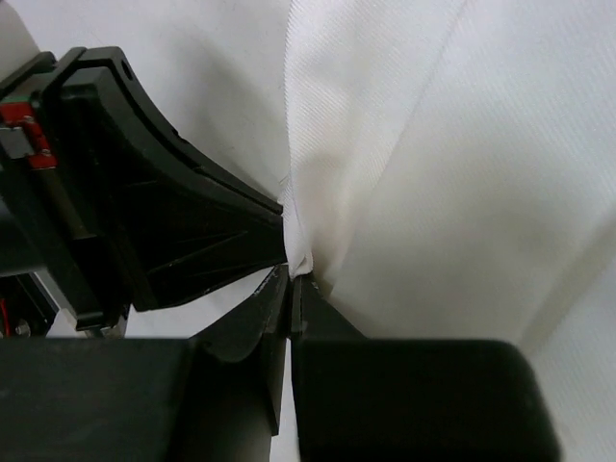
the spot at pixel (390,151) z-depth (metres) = 0.132
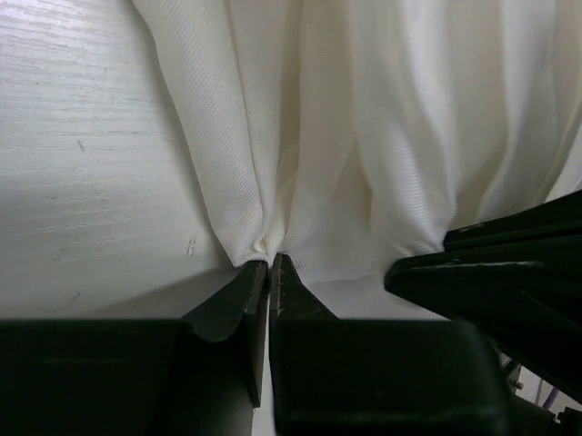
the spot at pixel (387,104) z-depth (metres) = 0.111
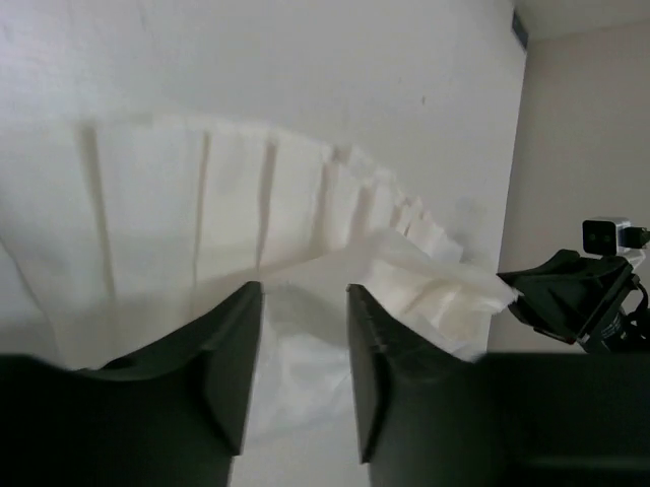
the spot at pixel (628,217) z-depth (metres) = 0.660
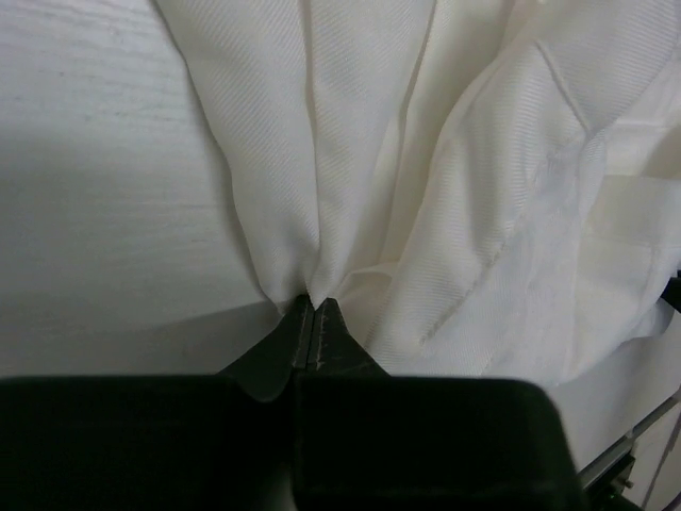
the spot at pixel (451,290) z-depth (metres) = 0.149
